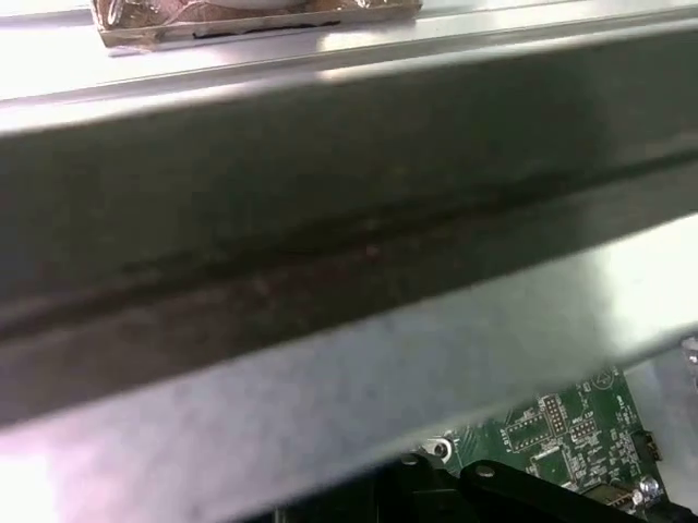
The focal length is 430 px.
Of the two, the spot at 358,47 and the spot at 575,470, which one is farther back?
the spot at 358,47
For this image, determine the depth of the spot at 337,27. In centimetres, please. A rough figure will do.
roughly 22cm
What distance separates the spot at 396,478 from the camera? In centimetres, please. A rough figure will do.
roughly 10cm
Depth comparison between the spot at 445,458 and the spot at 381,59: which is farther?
the spot at 381,59
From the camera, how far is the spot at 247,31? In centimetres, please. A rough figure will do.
roughly 21cm
